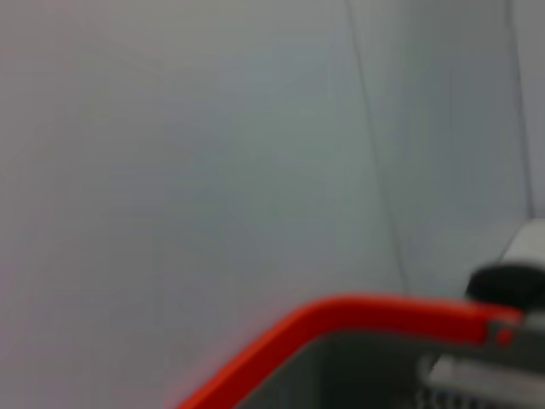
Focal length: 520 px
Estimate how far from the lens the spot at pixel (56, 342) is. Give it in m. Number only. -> 0.247
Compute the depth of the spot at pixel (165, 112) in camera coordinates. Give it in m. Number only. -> 0.292
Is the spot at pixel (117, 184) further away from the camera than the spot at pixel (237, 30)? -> no
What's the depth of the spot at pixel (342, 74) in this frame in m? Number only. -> 0.432
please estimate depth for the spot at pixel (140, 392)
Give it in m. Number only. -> 0.284
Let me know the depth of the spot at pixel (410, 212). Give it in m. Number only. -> 0.531
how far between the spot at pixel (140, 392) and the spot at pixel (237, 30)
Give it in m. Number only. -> 0.225
